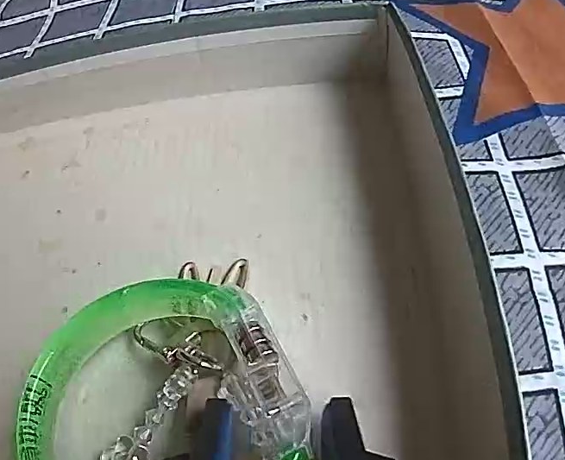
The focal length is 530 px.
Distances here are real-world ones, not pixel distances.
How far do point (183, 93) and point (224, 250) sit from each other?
79 millimetres

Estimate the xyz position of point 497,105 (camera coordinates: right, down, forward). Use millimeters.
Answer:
(84, -50, 194)

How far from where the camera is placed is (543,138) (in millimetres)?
181

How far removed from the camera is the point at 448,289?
134 millimetres

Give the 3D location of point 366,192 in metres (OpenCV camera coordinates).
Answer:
(0.028, -0.013, 0.174)

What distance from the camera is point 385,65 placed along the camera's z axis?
195 mm

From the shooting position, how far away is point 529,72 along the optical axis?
206mm

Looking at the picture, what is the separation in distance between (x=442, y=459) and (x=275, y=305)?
0.06 meters

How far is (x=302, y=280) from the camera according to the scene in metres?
0.16

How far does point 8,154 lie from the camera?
20.8cm

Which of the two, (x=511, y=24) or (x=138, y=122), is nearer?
(x=138, y=122)

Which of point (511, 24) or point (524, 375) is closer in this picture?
point (524, 375)

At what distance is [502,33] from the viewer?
22.4cm

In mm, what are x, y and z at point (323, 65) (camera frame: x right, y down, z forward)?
(16, -64, 200)

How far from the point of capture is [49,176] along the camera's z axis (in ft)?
0.64

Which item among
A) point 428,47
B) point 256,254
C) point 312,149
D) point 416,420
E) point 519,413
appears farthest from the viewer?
point 428,47

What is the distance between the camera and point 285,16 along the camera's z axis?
0.611 feet

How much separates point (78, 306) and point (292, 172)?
84 millimetres

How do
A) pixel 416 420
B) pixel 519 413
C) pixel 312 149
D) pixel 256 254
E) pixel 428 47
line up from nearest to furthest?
1. pixel 519 413
2. pixel 416 420
3. pixel 256 254
4. pixel 312 149
5. pixel 428 47

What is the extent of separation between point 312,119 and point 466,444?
127 mm

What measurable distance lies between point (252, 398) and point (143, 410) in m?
0.04

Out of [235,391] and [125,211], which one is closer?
[235,391]
